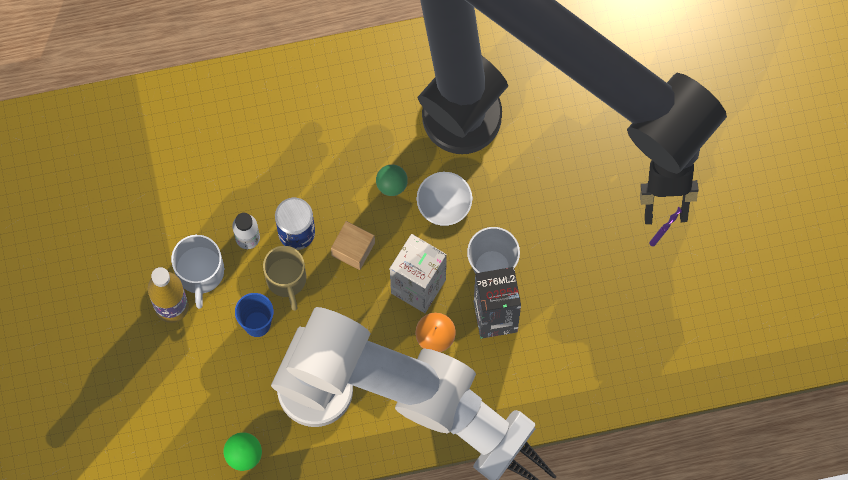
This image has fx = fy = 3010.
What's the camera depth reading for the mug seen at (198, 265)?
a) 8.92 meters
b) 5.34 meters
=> b
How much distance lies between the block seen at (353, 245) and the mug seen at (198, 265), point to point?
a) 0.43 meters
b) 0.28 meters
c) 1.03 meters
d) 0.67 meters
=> b
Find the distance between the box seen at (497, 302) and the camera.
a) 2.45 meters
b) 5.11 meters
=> b
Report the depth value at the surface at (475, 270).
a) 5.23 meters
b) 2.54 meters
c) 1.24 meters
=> a
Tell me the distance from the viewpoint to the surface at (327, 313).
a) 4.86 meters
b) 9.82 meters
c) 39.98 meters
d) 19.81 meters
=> a
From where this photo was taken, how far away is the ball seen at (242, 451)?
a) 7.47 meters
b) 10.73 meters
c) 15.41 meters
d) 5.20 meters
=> d
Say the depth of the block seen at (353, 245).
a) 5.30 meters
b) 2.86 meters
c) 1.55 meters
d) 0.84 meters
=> a
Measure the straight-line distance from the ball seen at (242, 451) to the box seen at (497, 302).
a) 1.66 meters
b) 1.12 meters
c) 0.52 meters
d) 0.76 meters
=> c
